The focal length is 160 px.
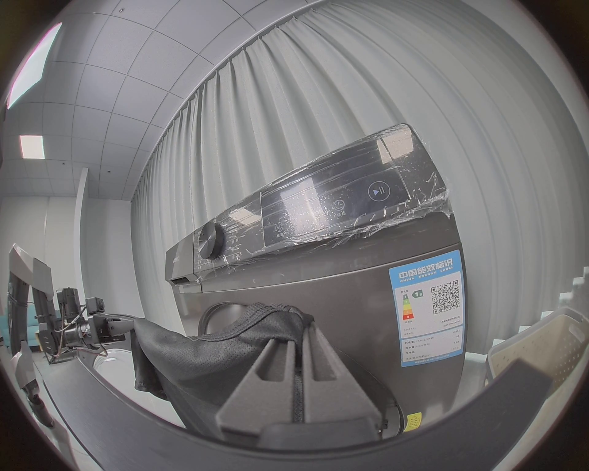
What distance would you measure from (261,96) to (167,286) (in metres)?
2.187

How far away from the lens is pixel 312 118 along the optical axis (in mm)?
745

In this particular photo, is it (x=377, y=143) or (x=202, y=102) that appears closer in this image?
(x=377, y=143)

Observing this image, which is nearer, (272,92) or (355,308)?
(355,308)

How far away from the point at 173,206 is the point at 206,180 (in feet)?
2.198

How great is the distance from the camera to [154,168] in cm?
195.1

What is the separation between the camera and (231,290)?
0.228 meters

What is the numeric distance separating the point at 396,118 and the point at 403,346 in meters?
0.835

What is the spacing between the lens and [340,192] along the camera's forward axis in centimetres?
14.4

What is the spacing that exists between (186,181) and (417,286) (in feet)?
5.457

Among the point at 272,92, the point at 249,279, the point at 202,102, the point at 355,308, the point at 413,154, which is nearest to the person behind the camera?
the point at 413,154

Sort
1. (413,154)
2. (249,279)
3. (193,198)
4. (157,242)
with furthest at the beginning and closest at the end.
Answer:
(157,242), (193,198), (249,279), (413,154)

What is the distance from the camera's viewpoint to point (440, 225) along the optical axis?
10.5 centimetres

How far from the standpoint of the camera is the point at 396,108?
53.5cm

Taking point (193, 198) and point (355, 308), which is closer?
point (355, 308)

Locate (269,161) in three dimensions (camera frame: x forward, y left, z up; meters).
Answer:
(0.838, 0.146, 0.412)

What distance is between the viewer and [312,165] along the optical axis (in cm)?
16.7

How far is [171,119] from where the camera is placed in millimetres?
1641

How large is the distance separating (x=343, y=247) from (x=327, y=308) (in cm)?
6.8

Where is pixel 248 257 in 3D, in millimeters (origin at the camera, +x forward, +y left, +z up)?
(195, 59, -27)

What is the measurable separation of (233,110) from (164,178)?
1346 mm

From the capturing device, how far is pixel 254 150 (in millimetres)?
947

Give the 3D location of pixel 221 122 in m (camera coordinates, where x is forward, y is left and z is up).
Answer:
(1.073, 0.615, 0.932)
